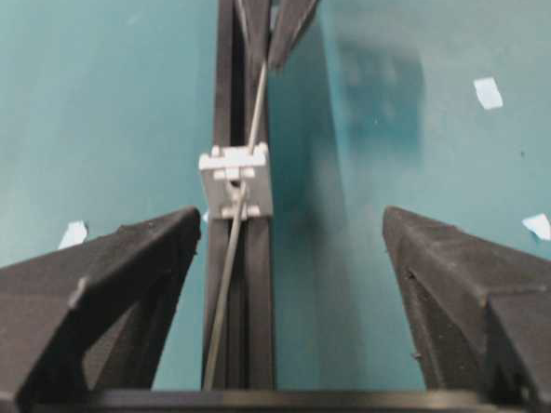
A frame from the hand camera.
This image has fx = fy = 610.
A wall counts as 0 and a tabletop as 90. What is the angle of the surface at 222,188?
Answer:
3 degrees
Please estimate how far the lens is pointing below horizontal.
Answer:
55 degrees
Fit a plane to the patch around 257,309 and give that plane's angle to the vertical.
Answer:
88 degrees
